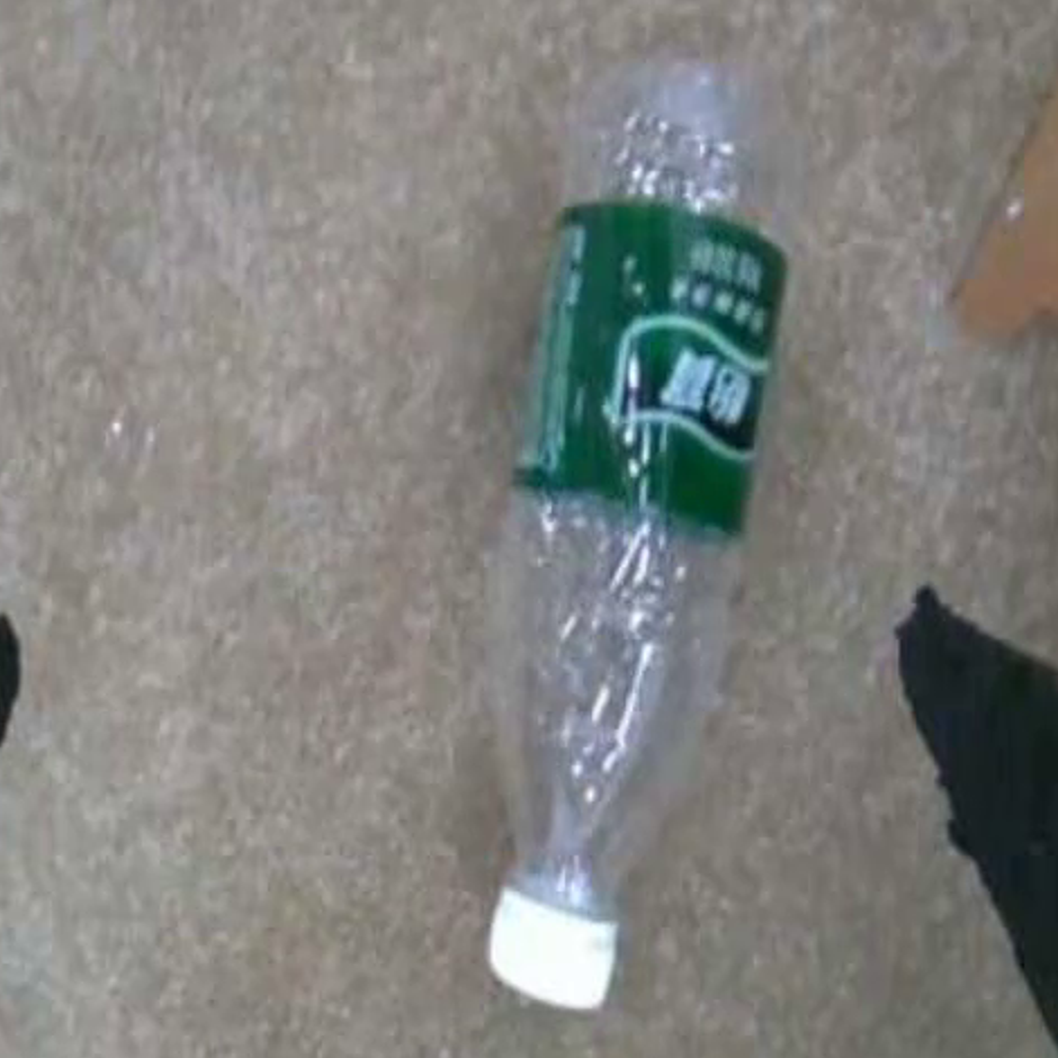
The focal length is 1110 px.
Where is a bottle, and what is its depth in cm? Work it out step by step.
Pixel: (613, 581)
Edge pixels: (506, 516), (738, 552)
Span in pixels = √((738 - 506)² + (552 - 516)²) = 235 px
Physical span ≈ 5.9 cm
Depth = focal length × physical span / span in pixels = 1110 × 5.9 / 235 = 27.9 cm
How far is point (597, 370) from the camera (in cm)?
27.2
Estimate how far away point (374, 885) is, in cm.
32.8
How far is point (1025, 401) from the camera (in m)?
0.325
